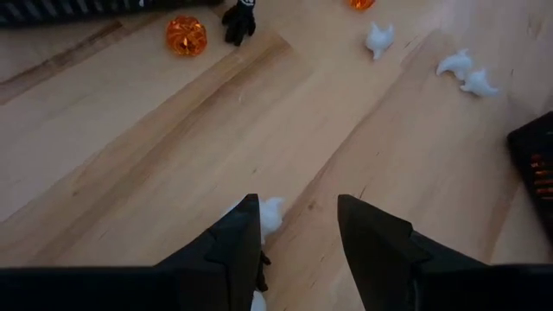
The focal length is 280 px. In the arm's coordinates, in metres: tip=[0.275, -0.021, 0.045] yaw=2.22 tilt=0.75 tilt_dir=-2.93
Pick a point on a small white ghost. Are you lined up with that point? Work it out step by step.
Small white ghost: pixel (272, 212)
Spot straight below the gripper: (269, 217)
Error right in the image ≈ 0.002 m
Error up in the image ≈ 0.002 m
Image right, in the arm's axes = (cos(yaw), sin(yaw)) = (cos(2.22), sin(2.22)) = (-0.605, 0.797)
Image up, in the arm's axes = (-sin(yaw), cos(yaw)) = (-0.797, -0.605)
Move = error right * image right + error up * image up = 0.002 * (-0.605, 0.797) + 0.002 * (-0.797, -0.605) = (-0.003, 0.000) m
Goal = tip + move = (0.275, -0.021) + (-0.003, 0.000) = (0.272, -0.021) m
Distance to move = sqrt((-0.003)^2 + 0.000^2) = 0.003 m
Lined up (within 0.02 m)? 0.003 < 0.02, so yes
